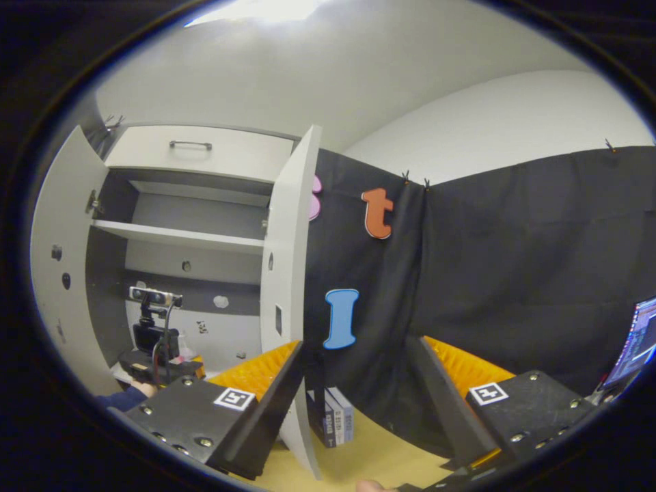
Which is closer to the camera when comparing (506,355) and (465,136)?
(506,355)

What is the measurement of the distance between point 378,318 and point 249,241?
75.2 cm

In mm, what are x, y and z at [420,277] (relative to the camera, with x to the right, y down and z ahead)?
(468, 184, 1033)

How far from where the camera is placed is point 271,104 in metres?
1.632

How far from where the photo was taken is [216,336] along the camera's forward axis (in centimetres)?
64.9

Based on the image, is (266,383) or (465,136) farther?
(465,136)

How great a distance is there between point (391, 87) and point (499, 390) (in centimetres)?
213.9

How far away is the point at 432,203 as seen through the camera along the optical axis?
3.586 feet

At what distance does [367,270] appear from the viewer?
3.157 ft

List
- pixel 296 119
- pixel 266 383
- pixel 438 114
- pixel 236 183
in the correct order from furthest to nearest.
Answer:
pixel 296 119 → pixel 438 114 → pixel 236 183 → pixel 266 383

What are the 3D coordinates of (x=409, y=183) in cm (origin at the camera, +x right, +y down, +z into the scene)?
(45.8, -41.1, 114.7)

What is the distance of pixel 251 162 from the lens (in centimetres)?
47.6

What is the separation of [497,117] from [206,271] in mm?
1897

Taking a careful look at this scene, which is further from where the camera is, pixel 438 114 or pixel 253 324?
pixel 438 114

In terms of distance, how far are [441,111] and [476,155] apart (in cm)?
71.5

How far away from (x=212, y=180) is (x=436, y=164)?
1398mm

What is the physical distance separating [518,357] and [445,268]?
1.930ft

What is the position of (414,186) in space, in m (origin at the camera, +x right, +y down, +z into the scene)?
(0.487, -0.391, 1.148)

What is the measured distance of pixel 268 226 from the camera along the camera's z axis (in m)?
0.444

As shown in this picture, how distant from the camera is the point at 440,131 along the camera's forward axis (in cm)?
132.2

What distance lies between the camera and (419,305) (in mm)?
999

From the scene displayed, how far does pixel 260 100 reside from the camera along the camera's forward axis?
156.6 cm

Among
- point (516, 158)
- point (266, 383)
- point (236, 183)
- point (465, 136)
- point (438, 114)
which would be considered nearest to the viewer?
point (266, 383)
